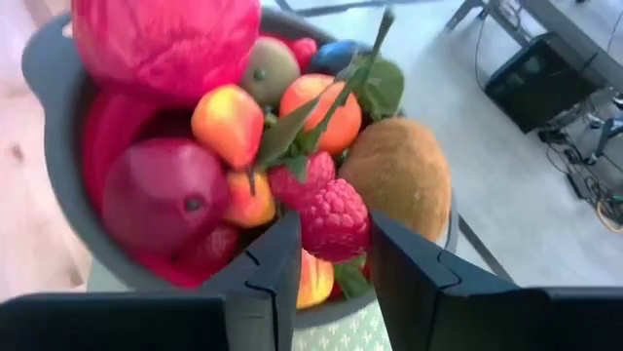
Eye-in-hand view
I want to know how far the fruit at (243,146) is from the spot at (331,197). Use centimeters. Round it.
5 cm

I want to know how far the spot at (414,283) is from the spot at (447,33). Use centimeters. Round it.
303 cm

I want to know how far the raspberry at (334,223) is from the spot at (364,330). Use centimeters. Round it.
15 cm

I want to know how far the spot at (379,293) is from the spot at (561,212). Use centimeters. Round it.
251 cm

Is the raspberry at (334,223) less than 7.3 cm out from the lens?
no

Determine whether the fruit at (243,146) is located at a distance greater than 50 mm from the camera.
yes

